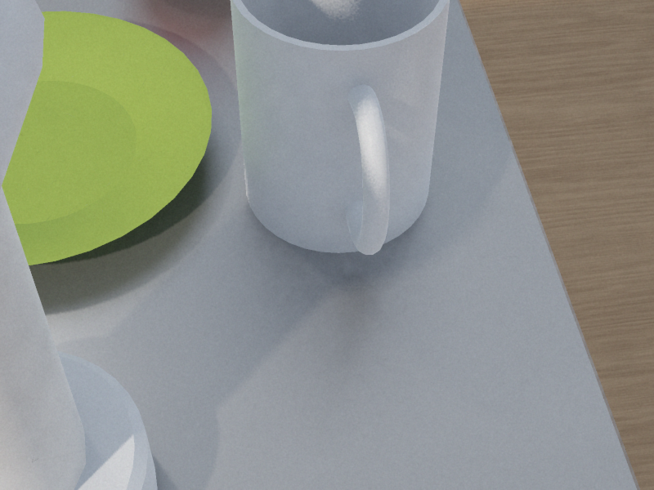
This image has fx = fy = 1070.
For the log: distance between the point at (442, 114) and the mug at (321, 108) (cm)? 13.5 centimetres
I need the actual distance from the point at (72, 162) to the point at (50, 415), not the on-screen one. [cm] 19.8 centimetres
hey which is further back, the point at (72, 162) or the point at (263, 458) The point at (72, 162)
